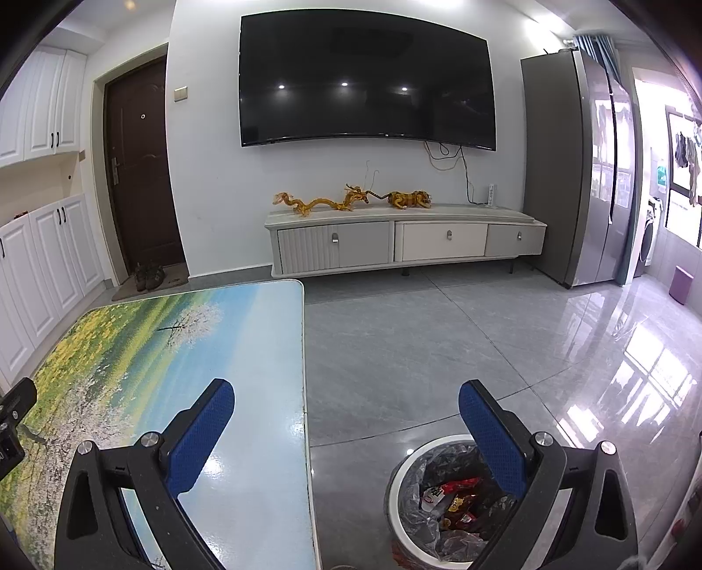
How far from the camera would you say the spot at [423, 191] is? roughly 1427 mm
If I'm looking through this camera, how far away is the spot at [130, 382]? roughly 267 mm
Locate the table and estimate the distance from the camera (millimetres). [263, 351], 327 mm
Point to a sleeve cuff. sleeve cuff not found
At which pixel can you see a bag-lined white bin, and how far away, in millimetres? [406, 472], 357 mm
